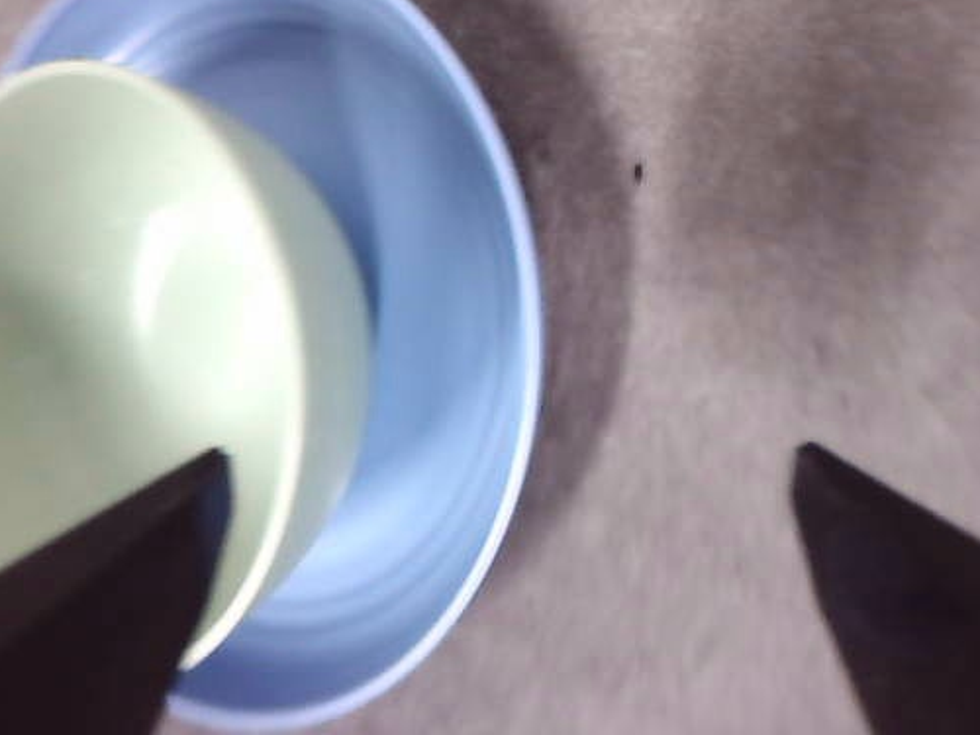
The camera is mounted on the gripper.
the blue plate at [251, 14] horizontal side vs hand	left
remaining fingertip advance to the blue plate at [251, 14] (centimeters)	14.0
